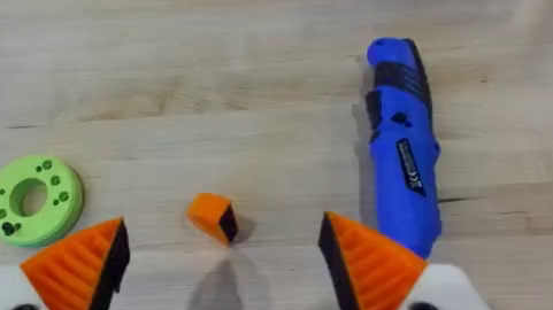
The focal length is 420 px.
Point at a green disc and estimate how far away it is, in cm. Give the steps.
Position in the image: (31, 172)
Edges: (34, 155), (34, 246)
Apparent span = 246 - 155 = 91 px
Physical span: about 8.8 cm
Depth = focal length * physical span / apparent span = 420 * 8.8 / 91 = 40.6 cm
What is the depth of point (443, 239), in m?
0.36
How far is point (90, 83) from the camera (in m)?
0.45
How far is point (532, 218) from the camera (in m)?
0.36
